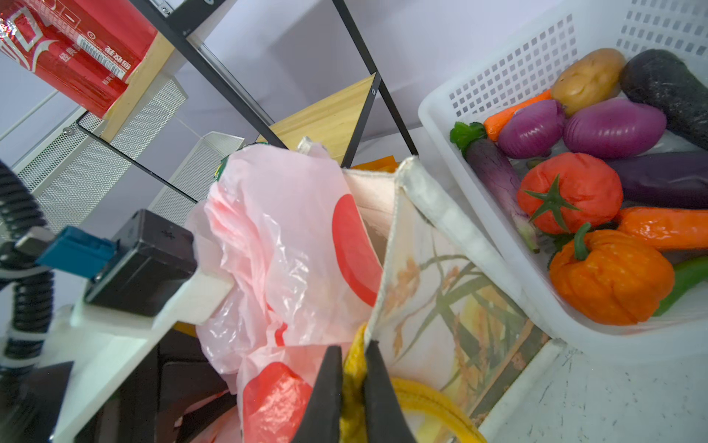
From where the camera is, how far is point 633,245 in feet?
0.62

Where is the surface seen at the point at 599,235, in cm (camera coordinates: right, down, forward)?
(20.8, 1.6, 20.6)

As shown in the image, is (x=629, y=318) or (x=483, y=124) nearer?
(x=629, y=318)

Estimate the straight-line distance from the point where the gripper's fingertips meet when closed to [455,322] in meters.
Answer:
0.07

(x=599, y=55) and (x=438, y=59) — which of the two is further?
(x=438, y=59)

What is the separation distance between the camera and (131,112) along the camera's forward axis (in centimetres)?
25.7

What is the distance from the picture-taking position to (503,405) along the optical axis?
223 mm

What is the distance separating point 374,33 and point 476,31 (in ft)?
0.54

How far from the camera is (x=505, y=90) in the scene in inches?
14.28

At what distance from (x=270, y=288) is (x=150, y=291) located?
0.05 meters

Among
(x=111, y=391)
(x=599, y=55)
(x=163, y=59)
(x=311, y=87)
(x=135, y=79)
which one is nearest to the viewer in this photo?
(x=111, y=391)

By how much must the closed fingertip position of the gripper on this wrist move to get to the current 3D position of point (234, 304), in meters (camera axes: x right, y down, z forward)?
(-0.053, -0.011, 0.022)

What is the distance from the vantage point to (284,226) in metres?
0.12

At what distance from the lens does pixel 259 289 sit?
0.12m

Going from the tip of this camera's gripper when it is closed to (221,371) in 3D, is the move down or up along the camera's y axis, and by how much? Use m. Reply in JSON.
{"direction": "down", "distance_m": 0.023}

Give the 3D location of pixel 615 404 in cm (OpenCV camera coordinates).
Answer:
(21.1, 14.1, 19.6)

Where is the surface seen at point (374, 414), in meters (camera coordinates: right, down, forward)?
(0.006, 0.047, 0.062)

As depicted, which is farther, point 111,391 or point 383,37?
point 383,37

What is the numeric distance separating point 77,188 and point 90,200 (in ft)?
0.07

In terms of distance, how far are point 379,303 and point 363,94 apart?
0.996 ft

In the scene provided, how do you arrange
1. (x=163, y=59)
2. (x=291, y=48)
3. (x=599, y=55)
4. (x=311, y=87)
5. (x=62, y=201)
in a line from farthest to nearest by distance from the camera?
1. (x=311, y=87)
2. (x=291, y=48)
3. (x=62, y=201)
4. (x=599, y=55)
5. (x=163, y=59)

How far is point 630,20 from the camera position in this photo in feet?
0.93

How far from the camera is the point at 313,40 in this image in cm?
48.9

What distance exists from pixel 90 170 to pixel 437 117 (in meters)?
0.53

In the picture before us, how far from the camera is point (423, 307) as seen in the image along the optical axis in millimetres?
117

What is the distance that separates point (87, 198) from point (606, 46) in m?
0.75

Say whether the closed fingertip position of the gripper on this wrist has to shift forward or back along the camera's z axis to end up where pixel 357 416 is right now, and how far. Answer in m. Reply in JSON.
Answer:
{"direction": "back", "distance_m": 0.019}
